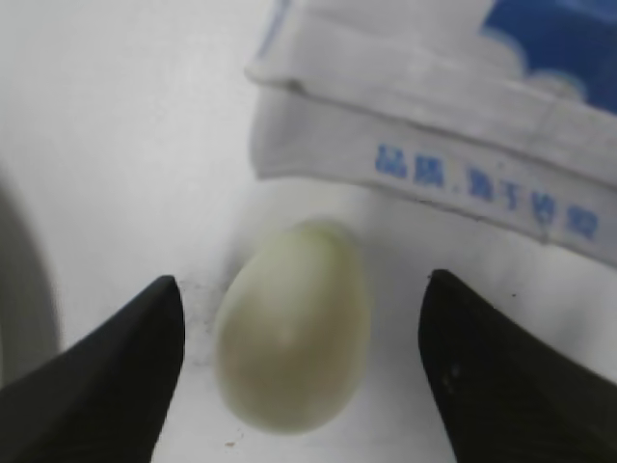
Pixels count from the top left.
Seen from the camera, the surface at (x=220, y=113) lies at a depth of 14.0 cm.
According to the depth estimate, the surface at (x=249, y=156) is 14.3 cm from the camera.
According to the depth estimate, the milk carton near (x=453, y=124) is 13.9 cm from the camera.
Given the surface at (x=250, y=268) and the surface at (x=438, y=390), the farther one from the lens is the surface at (x=250, y=268).
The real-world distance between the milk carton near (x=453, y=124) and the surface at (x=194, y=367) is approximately 11.4 cm.
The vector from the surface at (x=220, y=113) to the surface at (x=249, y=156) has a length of 1.5 cm.
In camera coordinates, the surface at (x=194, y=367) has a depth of 15.9 cm.
